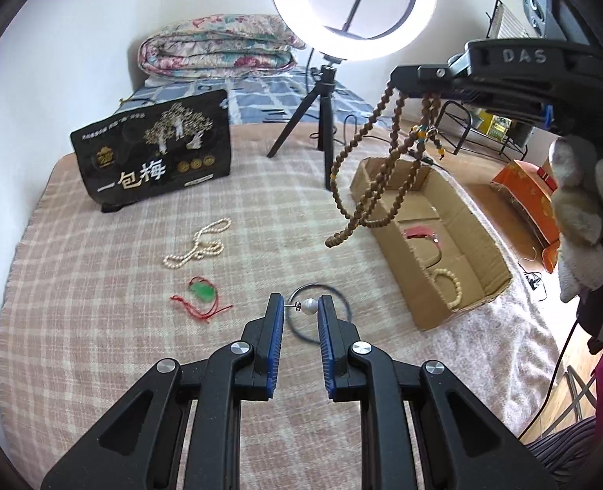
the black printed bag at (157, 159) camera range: 289 mm
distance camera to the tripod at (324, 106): 334 mm
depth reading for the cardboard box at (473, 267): 322 mm
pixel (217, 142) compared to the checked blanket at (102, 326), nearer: The checked blanket at (102, 326)
